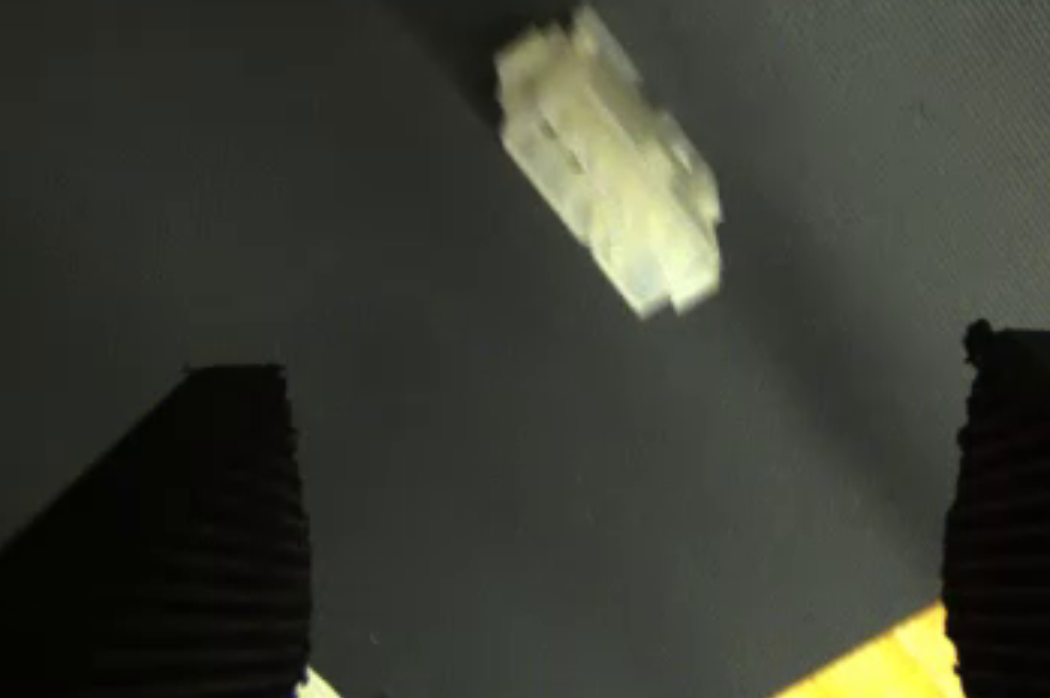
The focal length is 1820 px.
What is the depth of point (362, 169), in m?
0.195
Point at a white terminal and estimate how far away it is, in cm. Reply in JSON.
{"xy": [606, 154], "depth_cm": 18.4}
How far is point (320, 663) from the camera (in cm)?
22.1
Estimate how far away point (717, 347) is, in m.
0.207
